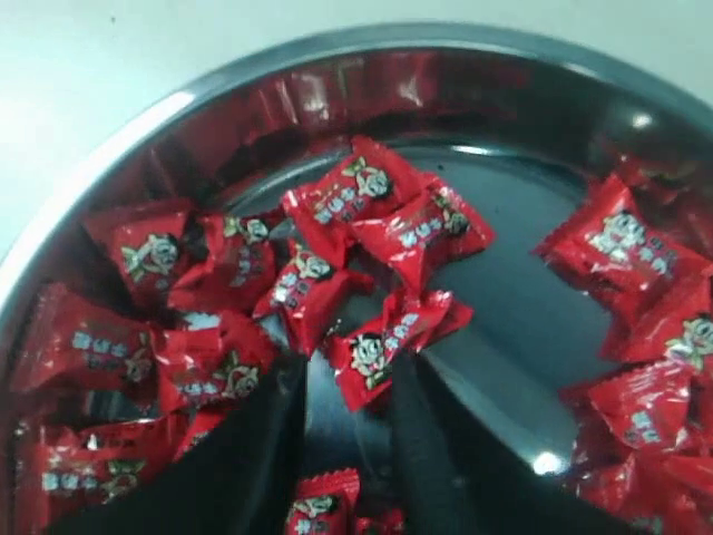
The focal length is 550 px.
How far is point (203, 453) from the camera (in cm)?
7.6
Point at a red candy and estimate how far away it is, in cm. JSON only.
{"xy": [374, 181], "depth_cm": 16.5}
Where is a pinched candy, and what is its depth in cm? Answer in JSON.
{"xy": [325, 498], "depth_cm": 14.0}
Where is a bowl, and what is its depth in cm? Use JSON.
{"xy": [516, 116], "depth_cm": 16.9}
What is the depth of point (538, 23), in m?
0.20
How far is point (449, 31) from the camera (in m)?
0.15
